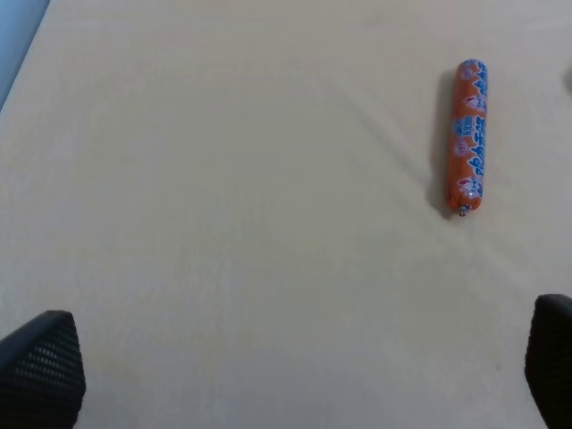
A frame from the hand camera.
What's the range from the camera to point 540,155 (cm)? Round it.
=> 46
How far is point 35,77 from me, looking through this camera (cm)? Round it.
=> 49
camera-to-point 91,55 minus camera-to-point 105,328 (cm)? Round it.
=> 14
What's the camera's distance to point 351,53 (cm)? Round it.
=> 52
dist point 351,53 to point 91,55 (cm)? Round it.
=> 24
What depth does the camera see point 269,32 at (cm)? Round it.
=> 53
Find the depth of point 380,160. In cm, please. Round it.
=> 45
